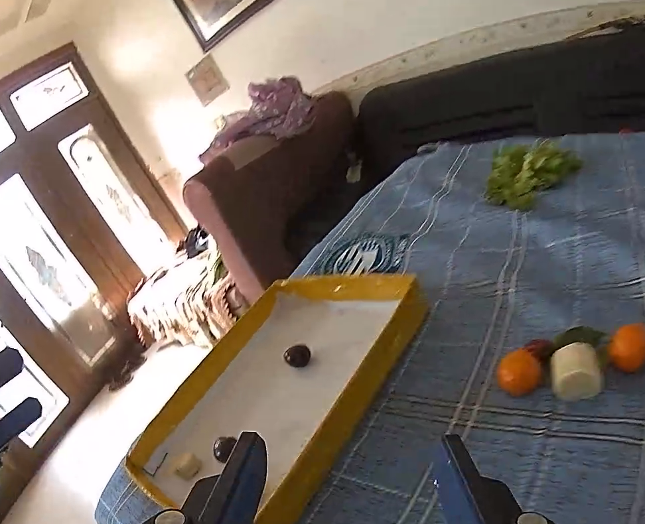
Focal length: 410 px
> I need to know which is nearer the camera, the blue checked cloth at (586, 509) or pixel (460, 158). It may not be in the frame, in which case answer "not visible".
The blue checked cloth at (586, 509).
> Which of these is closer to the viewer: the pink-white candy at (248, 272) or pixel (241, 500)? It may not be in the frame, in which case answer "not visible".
not visible
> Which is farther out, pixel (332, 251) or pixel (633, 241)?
Pixel (332, 251).
